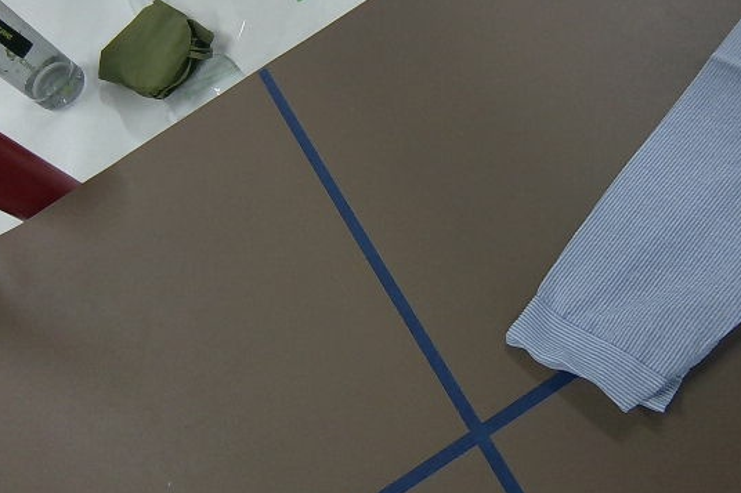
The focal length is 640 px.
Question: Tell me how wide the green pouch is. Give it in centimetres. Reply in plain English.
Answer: About 10.7 centimetres across.

